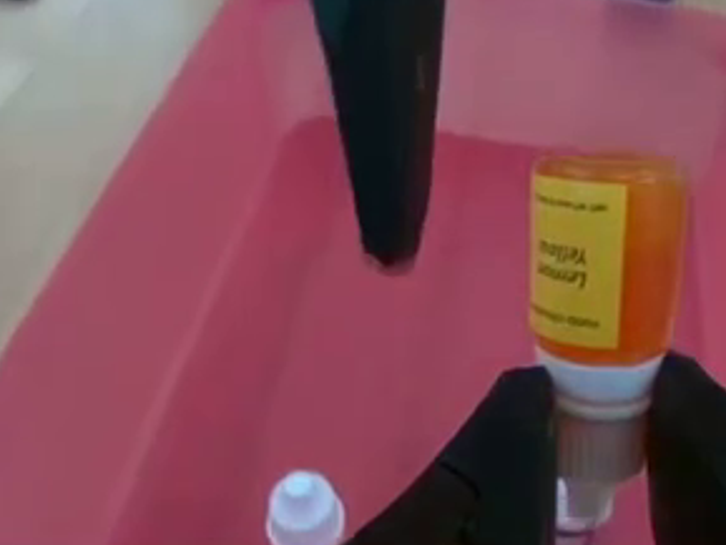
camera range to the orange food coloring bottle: 3 inches
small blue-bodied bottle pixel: not in view
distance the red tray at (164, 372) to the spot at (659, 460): 8 inches
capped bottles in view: yep
